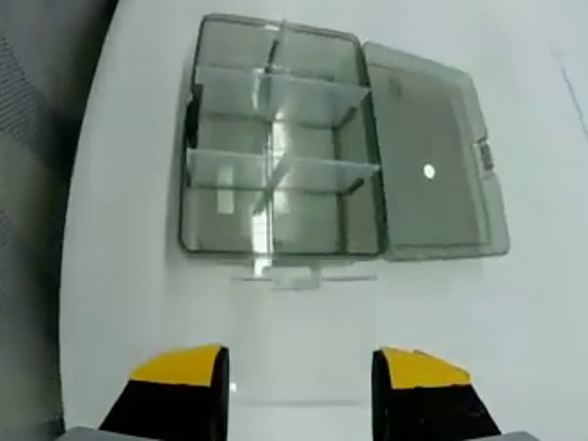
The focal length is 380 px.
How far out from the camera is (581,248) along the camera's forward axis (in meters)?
0.325

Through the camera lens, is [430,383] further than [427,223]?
No

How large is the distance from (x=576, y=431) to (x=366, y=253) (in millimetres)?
335

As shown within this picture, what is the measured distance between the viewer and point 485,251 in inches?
9.72

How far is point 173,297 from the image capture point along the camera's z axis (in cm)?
21.9

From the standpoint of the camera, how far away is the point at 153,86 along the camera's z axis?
251mm

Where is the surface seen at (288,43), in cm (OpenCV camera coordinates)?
(-0.4, -12.7, 25.1)

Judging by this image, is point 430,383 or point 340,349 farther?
point 340,349

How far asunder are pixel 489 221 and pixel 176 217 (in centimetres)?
22.7

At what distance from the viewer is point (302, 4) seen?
0.308 m

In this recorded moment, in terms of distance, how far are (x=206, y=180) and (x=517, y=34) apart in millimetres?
454

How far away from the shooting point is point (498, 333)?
0.884 feet

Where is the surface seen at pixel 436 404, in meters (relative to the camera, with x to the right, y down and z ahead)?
(0.032, 0.043, 0.075)

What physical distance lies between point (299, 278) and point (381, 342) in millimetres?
90

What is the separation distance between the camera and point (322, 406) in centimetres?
22.3

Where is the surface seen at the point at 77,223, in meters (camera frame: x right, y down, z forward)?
(-0.139, 0.005, 0.214)

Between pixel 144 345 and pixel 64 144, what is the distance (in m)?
0.156

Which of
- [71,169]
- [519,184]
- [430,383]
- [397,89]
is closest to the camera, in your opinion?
[430,383]

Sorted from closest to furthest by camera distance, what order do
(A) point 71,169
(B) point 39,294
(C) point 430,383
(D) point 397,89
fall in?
(C) point 430,383, (B) point 39,294, (A) point 71,169, (D) point 397,89

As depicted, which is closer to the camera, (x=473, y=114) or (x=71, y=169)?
(x=71, y=169)

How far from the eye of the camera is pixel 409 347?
0.815 feet

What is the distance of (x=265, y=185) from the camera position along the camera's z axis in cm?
24.8

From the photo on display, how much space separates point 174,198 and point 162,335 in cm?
8.7
